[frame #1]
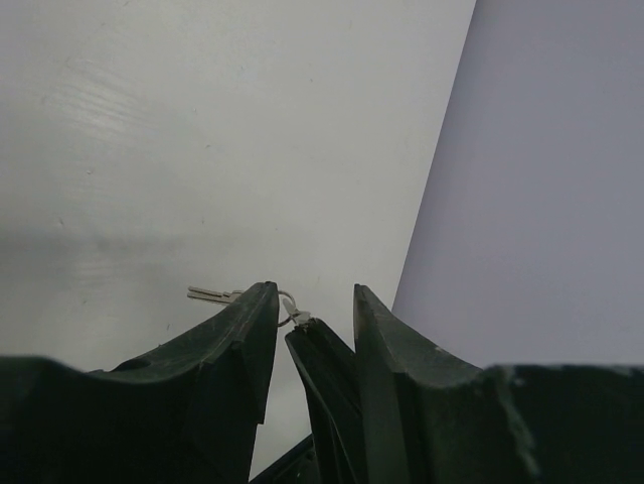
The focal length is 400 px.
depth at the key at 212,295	27.1cm
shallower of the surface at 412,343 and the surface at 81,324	the surface at 412,343
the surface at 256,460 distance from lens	39.6cm
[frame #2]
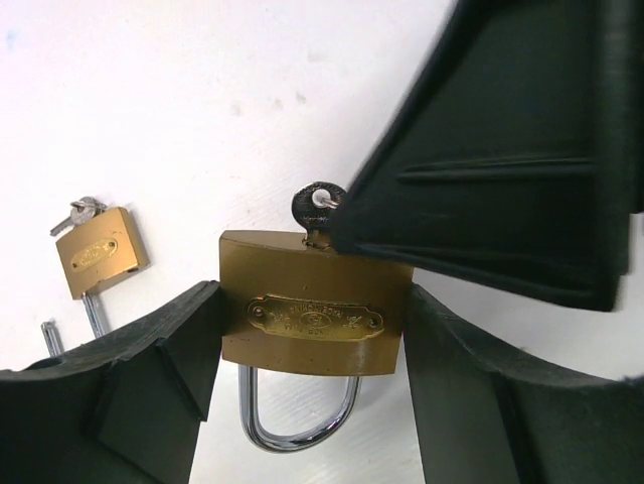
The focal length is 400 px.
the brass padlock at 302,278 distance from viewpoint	13.0cm
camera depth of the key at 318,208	13.5cm
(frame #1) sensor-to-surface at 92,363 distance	20.5cm
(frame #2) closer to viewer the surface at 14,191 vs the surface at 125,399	the surface at 125,399
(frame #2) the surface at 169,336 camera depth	9.4cm
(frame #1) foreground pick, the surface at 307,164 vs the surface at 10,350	the surface at 10,350
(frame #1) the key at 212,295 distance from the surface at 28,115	15.1cm
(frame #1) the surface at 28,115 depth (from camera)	15.2cm
